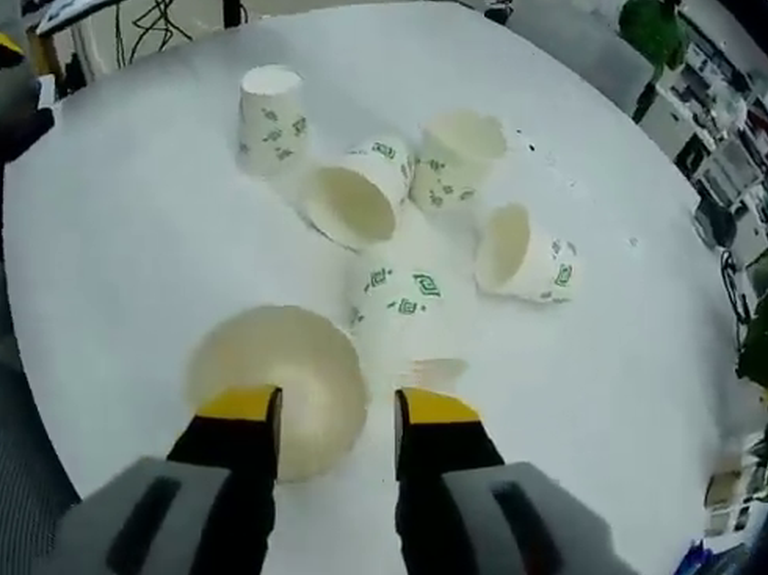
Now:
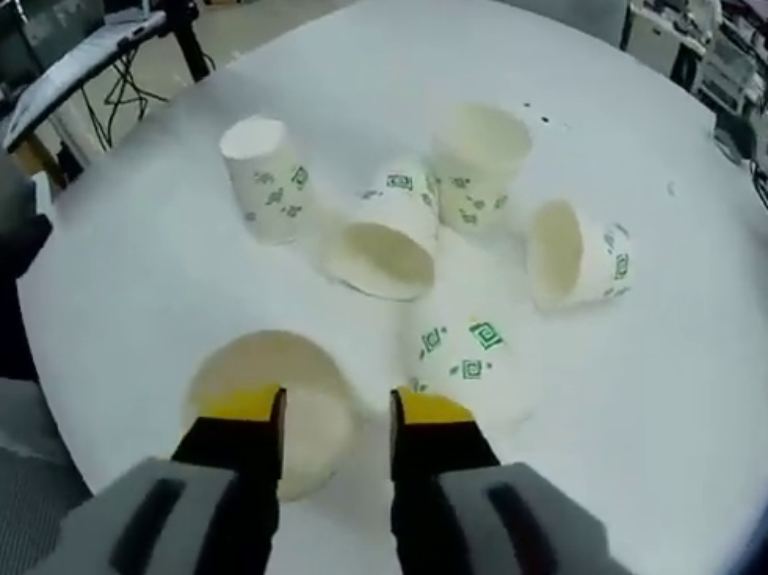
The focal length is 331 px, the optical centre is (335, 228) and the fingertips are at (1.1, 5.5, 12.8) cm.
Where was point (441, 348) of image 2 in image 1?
[384, 285]
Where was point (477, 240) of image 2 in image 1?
[436, 222]
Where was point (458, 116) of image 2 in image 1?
[451, 115]
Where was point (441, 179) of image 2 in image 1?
[420, 159]
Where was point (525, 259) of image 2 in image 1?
[476, 249]
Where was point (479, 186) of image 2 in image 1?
[451, 171]
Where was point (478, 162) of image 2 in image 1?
[456, 150]
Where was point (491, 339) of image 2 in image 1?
[430, 289]
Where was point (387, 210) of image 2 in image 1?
[367, 166]
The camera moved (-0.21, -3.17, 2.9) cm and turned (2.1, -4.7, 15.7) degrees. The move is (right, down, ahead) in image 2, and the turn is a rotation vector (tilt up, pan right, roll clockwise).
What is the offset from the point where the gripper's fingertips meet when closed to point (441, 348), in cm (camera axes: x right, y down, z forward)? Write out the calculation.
Match in image 1: (384, 285)
Lens distortion: too large to triangulate
Estimated depth: about 15.0 cm
Right of the camera: about 5.2 cm
Down from the camera: about 5.9 cm
Offset = (right, down, depth) - fingertips = (5.2, 5.9, 15.0) - (1.1, 5.5, 12.8) = (4.1, 0.4, 2.2) cm
Would closing now pinch that exact spot? no
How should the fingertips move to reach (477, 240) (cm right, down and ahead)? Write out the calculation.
Match in image 1: (436, 222)
Lens distortion: too large to triangulate
Estimated depth: about 25.2 cm
Right of the camera: about 11.6 cm
Down from the camera: about 0.9 cm
Offset = (right, down, depth) - fingertips = (11.6, 0.9, 25.2) - (1.1, 5.5, 12.8) = (10.5, -4.6, 12.4) cm
Would closing now pinch that exact spot? no
